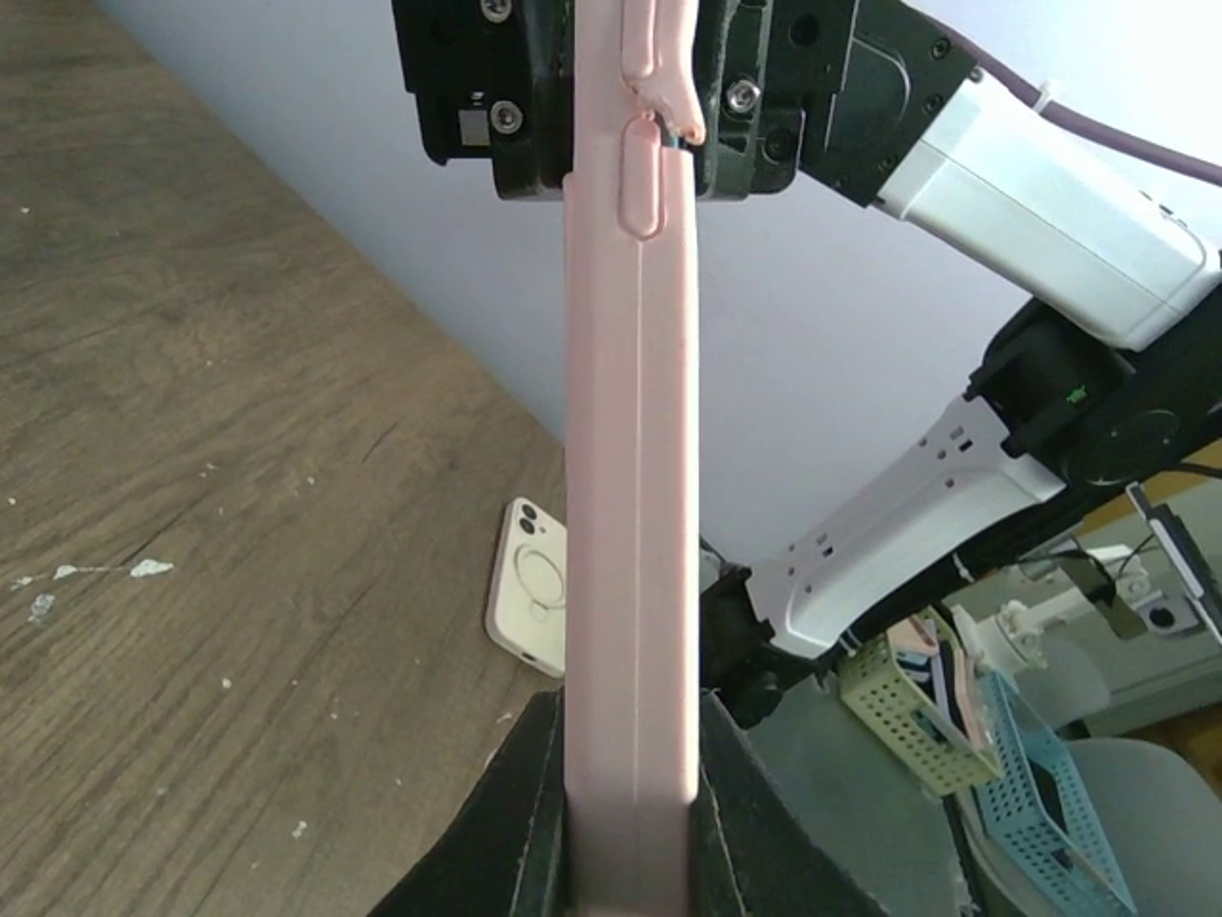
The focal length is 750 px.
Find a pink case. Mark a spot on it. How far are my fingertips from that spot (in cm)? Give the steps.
Where the fingertips would meet: pixel (623, 737), depth ~ 9.5 cm
Pink case: pixel (631, 190), depth ~ 7.4 cm
Forward = object depth - fingertip depth = 7.4 - 9.5 = -2.1 cm
Right of the fingertips ~ 0.1 cm
Down from the fingertips ~ -6.2 cm
Total distance = sqrt(forward**2 + right**2 + down**2) = sqrt((-2.1)**2 + 0.1**2 + (-6.2)**2) = 6.5 cm
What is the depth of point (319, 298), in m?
0.614
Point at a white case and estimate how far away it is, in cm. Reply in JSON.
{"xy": [527, 597], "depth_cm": 56.0}
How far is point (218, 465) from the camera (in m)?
0.439
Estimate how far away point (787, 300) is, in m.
0.734
